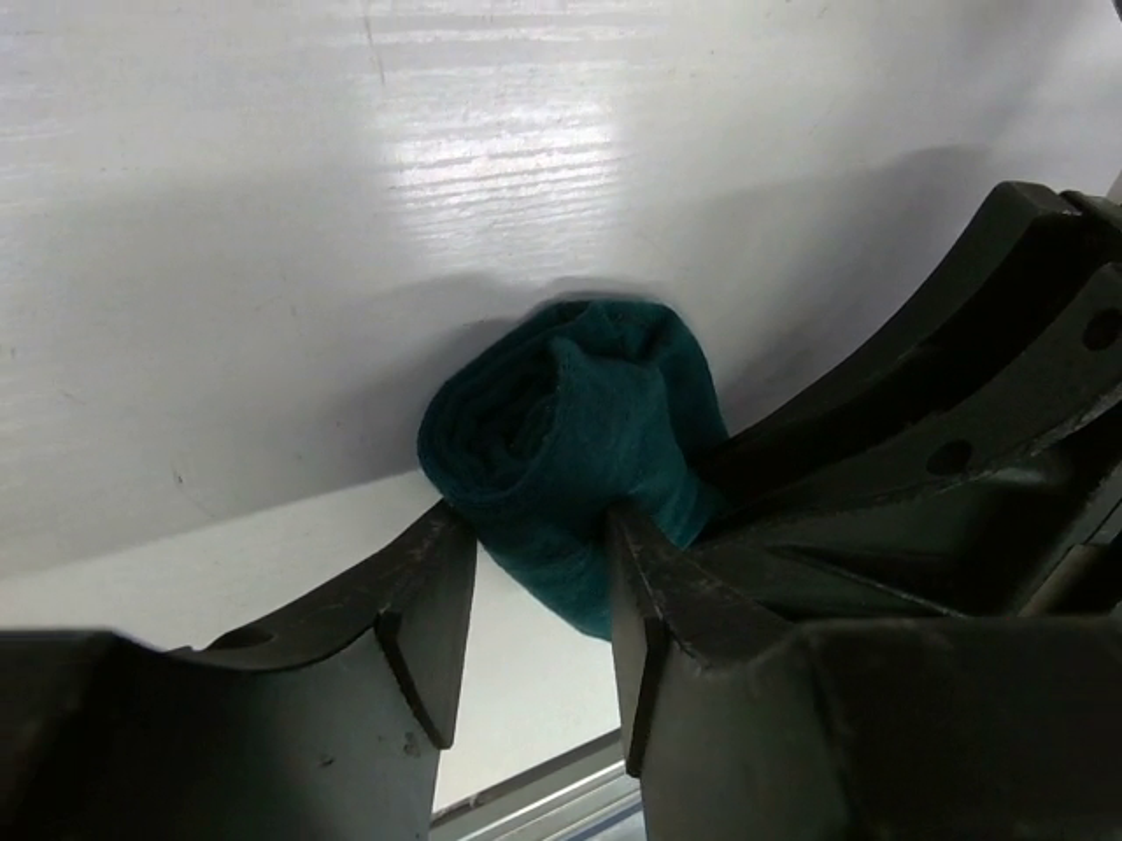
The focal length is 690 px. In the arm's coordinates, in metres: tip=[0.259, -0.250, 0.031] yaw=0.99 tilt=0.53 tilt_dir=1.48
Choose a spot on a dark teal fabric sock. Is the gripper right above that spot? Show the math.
Dark teal fabric sock: pixel (582, 412)
Spot straight below the gripper: (539, 504)
Error right in the image ~ 0.010 m
Error up in the image ~ 0.023 m
Image right, in the arm's axes = (cos(yaw), sin(yaw)) = (cos(0.99), sin(0.99)) = (0.549, 0.836)
Image up, in the arm's axes = (-sin(yaw), cos(yaw)) = (-0.836, 0.549)
Move = error right * image right + error up * image up = 0.010 * (0.549, 0.836) + 0.023 * (-0.836, 0.549) = (-0.014, 0.021) m
Target = tip + move = (0.259, -0.250) + (-0.014, 0.021) = (0.245, -0.229) m
Distance to move = sqrt((-0.014)**2 + 0.021**2) = 0.025 m
Lined up (within 0.02 m)? 0.025 >= 0.02, so no
